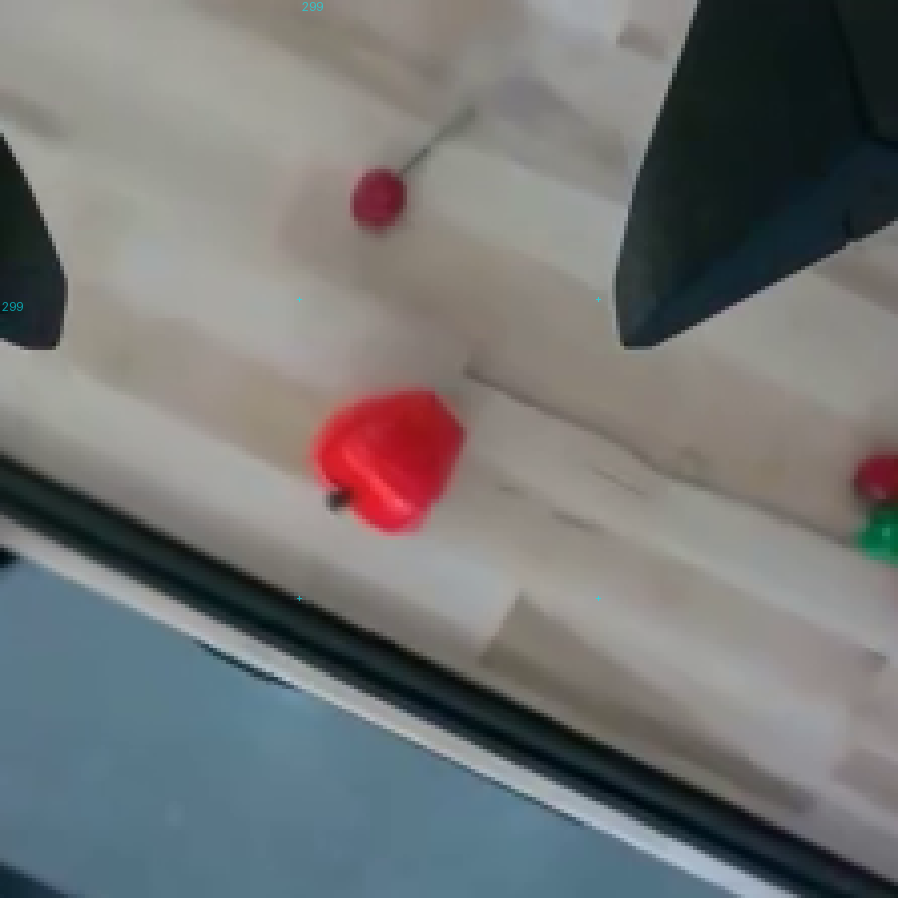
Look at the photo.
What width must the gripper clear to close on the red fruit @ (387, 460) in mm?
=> 55 millimeters
